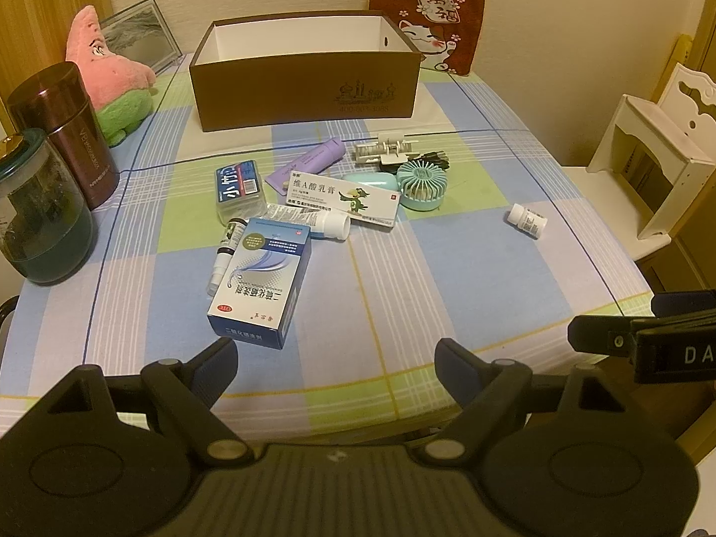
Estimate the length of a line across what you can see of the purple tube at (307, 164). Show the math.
True span: about 11.2 cm
Opposite edges: (272, 187), (342, 142)
Span in pixels = sqrt((342 - 272)^2 + (187 - 142)^2) = 83 px
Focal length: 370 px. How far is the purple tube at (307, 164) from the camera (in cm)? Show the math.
Depth = focal length * true span / span in pixels = 370 * 11.2 / 83 = 49.9 cm
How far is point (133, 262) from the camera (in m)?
0.384
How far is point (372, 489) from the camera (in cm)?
5.1
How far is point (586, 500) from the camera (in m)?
0.039
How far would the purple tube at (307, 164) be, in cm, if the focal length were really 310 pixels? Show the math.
Depth = focal length * true span / span in pixels = 310 * 11.2 / 83 = 41.8 cm
